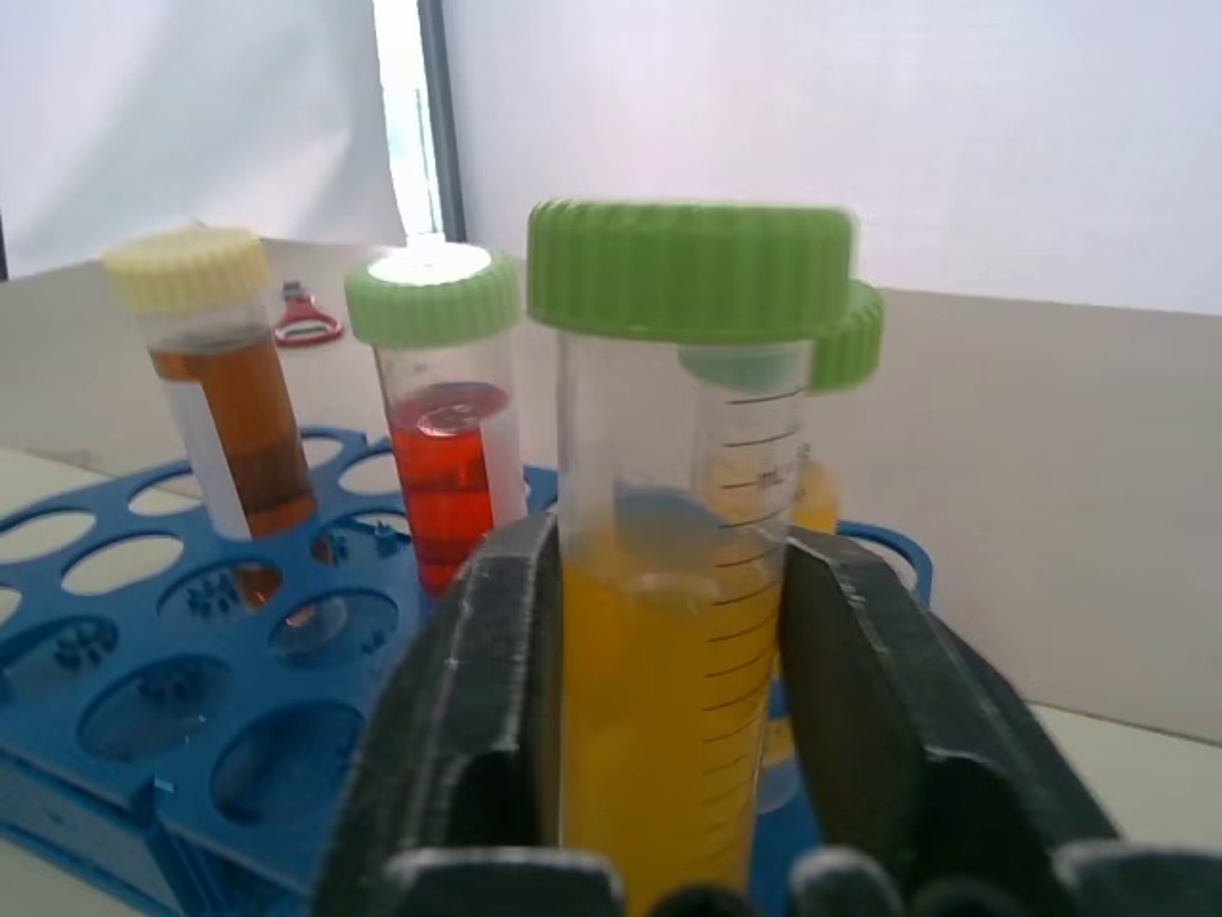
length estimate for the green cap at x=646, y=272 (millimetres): 31
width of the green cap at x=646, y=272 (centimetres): 1.2
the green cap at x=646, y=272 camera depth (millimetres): 67
